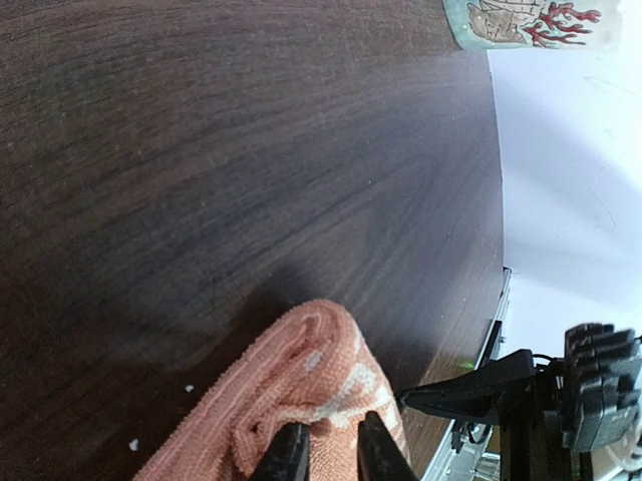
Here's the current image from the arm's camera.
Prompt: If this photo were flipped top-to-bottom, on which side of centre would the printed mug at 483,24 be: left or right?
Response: right

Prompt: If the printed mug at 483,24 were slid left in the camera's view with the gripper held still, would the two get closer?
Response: yes

